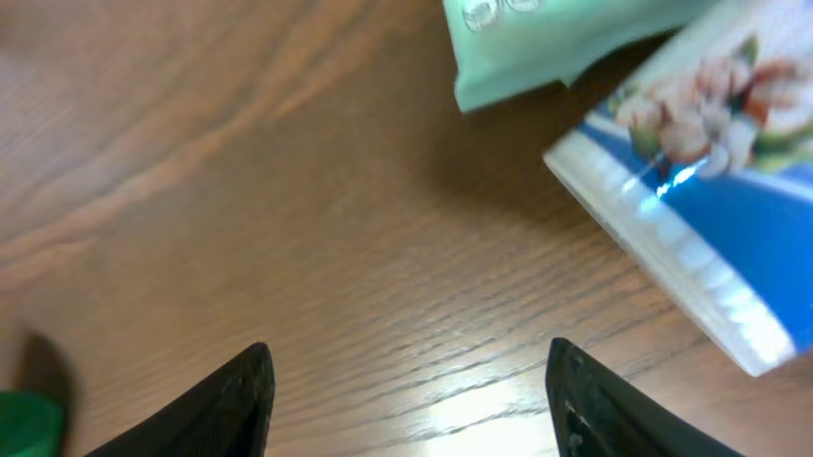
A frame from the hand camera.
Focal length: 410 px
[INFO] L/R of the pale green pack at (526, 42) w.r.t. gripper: right
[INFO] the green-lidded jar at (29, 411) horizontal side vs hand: left
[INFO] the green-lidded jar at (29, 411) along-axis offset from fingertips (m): 0.106
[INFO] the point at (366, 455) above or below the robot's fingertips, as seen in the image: below
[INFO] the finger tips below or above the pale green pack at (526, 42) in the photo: below
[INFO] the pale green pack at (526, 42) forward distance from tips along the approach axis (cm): 8.3
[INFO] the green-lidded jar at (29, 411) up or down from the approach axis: down
